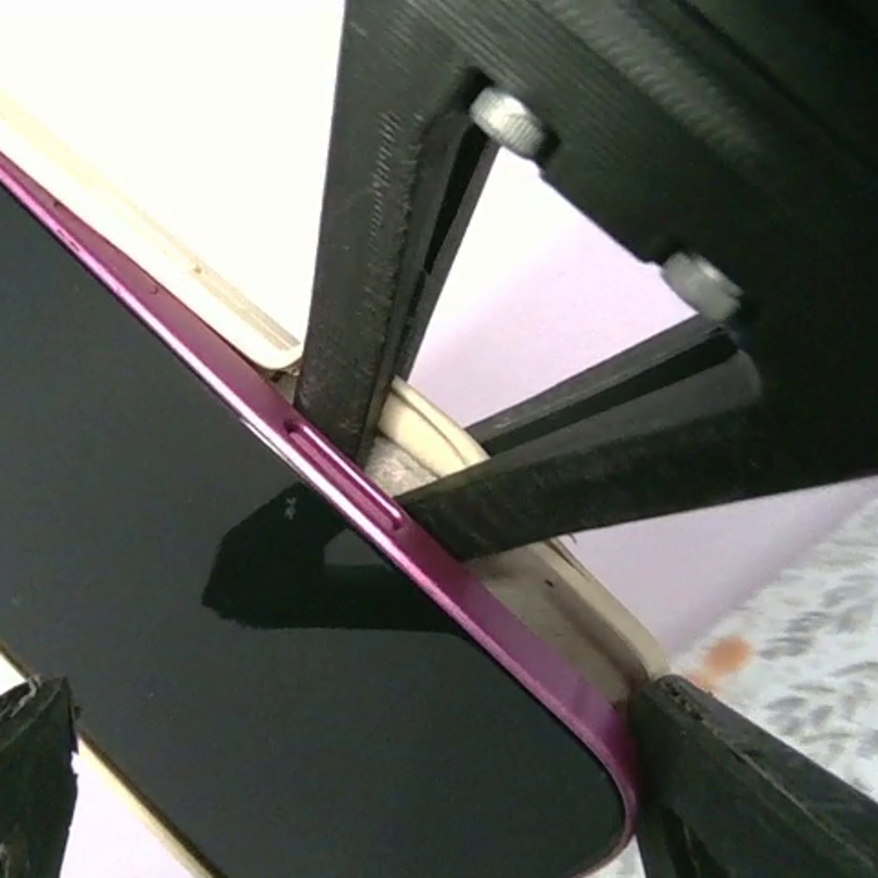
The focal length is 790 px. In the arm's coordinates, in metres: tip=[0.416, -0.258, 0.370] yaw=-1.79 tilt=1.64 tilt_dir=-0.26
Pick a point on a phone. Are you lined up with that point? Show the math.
Phone: pixel (339, 721)
Spot straight below the gripper: (402, 784)
Offset right in the picture: about -0.005 m
Offset up in the picture: about 0.007 m
Picture right, in the arm's axes = (cos(yaw), sin(yaw)) = (cos(-1.79), sin(-1.79)) = (-0.217, -0.976)
Picture up, in the arm's axes = (-sin(yaw), cos(yaw)) = (0.976, -0.217)
Move = offset right * picture right + offset up * picture up = -0.005 * (-0.217, -0.976) + 0.007 * (0.976, -0.217) = (0.008, 0.003) m
Target = tip + move = (0.416, -0.258) + (0.008, 0.003) = (0.424, -0.255) m
Distance to move = sqrt(0.008^2 + 0.003^2) = 0.009 m
Lined up (within 0.02 m)? 0.009 < 0.02, so yes
